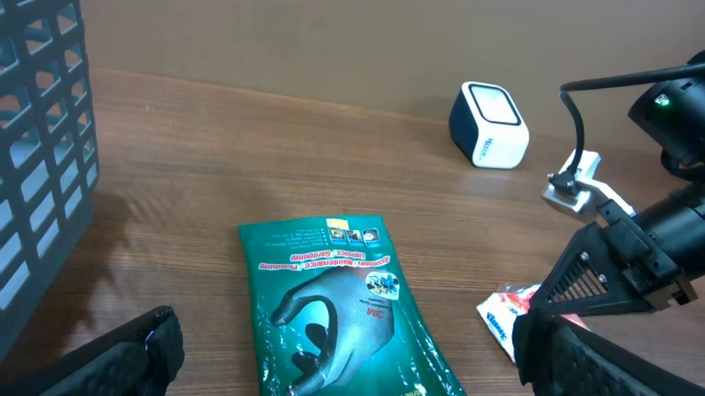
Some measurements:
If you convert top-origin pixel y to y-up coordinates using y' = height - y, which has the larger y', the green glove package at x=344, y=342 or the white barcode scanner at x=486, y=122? the white barcode scanner
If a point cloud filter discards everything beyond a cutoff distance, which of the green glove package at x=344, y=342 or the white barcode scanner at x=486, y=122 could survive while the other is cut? the green glove package
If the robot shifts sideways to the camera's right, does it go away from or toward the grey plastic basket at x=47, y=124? away from
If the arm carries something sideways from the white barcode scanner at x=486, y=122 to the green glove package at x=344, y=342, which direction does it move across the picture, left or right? left
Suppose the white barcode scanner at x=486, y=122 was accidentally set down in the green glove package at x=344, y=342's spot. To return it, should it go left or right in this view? right
